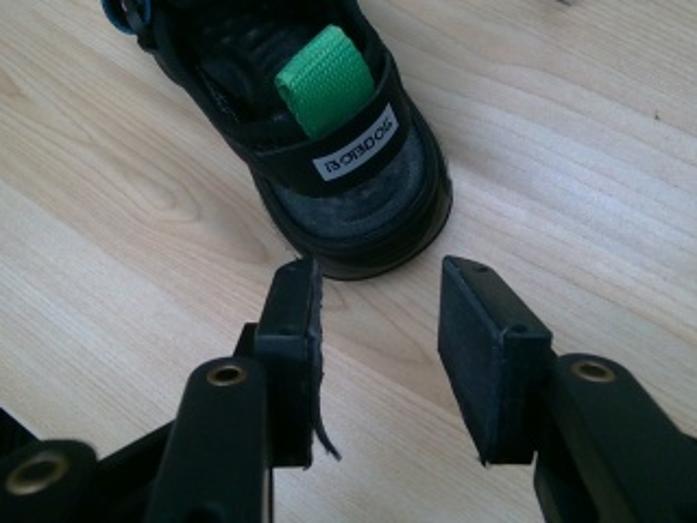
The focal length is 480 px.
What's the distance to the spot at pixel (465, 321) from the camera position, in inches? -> Approximately 3.4 inches.
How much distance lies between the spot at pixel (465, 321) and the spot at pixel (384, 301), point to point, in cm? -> Around 10.7 centimeters.
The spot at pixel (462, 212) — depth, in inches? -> It's roughly 7.7 inches from the lens.
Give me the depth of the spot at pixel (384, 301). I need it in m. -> 0.193 meters or so.
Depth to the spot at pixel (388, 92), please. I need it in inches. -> Approximately 4.8 inches.
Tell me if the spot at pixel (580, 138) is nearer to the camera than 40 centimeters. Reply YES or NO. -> YES
